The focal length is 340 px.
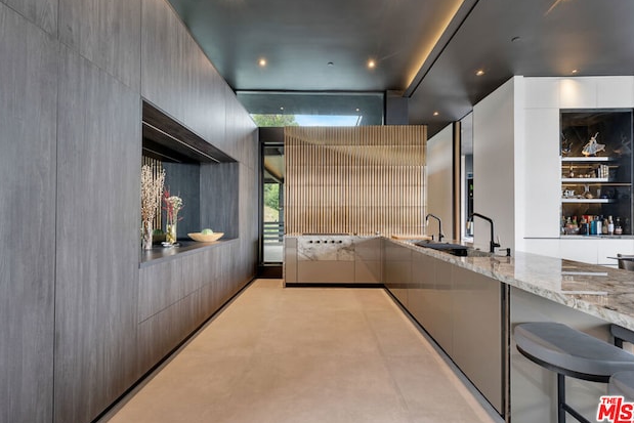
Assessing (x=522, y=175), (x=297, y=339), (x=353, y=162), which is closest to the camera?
(x=297, y=339)

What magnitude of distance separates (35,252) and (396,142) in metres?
5.56

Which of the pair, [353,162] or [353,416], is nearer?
[353,416]

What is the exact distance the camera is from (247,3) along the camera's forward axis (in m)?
3.94

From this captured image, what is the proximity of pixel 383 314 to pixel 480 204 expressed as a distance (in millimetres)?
3169

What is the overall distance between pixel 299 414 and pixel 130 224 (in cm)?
164

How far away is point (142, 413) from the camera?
2.03 m

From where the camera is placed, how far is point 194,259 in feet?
11.3

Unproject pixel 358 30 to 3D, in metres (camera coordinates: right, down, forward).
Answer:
(0.56, -2.41, 4.46)

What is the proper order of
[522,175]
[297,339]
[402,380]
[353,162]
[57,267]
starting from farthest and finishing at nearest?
[353,162] > [522,175] > [297,339] > [402,380] > [57,267]

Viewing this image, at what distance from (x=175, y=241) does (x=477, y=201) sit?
200 inches

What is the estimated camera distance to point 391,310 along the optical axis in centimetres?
427

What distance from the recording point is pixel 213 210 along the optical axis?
5.04m

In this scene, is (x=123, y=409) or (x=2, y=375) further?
(x=123, y=409)

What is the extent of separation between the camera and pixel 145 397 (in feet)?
7.24

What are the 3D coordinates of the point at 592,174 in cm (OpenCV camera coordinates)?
(423, -57, 513)

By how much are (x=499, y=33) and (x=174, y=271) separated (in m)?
4.34

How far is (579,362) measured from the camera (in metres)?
1.29

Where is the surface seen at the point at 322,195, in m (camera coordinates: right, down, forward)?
(0.09, -0.30, 6.18)

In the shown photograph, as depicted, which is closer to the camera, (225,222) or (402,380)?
(402,380)

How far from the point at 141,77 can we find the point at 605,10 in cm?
445

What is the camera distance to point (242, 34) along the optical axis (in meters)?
4.61

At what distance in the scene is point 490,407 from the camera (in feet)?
6.81
